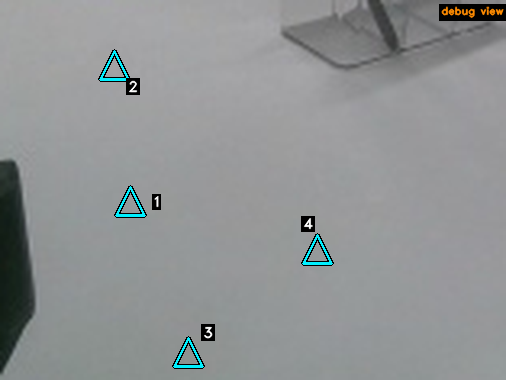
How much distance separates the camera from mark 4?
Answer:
It's roughly 25.3cm from the lens.
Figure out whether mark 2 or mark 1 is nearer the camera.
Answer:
Mark 1.
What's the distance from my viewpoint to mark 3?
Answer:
Looks like 21.6cm.
